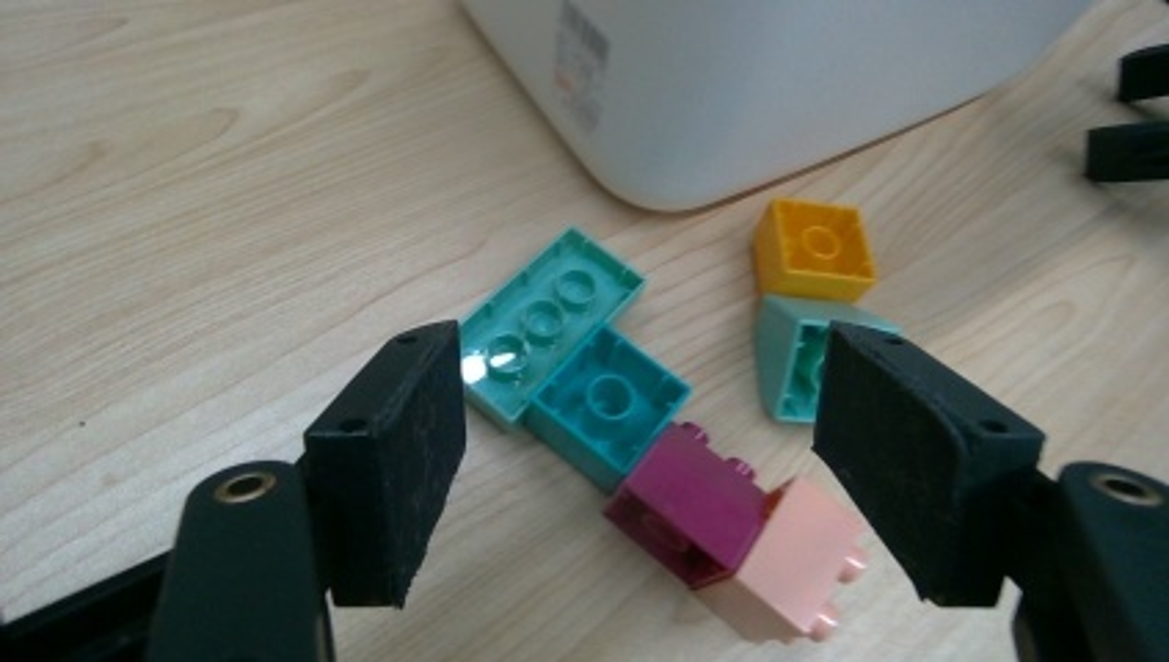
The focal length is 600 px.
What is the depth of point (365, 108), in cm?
22.5
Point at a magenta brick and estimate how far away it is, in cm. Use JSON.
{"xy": [687, 506], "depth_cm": 14.0}
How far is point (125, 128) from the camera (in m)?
0.204
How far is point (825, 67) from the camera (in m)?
0.175
